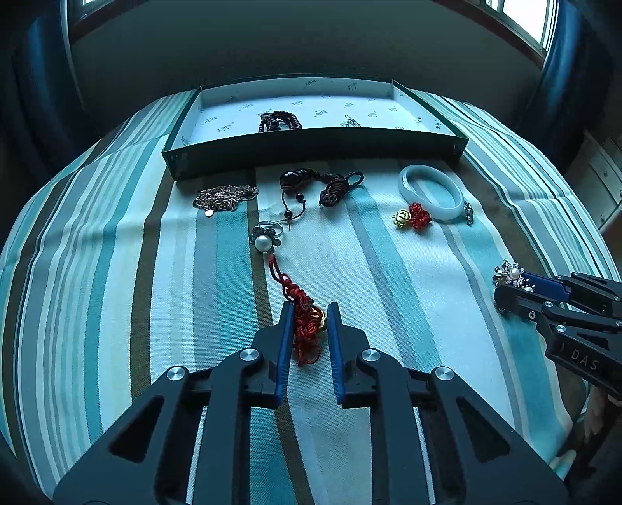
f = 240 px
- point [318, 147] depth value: 20cm.
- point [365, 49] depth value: 49cm.
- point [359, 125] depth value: 25cm.
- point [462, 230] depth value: 18cm.
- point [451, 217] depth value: 18cm.
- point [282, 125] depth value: 26cm.
